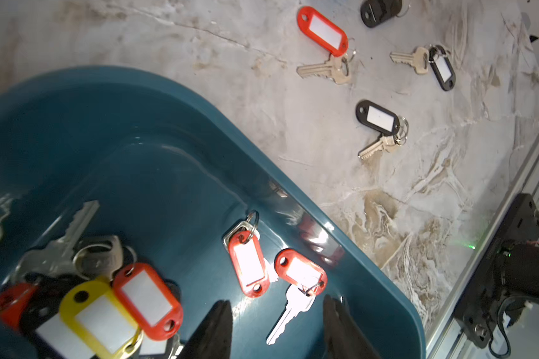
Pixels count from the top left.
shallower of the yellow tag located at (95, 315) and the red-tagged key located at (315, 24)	the yellow tag
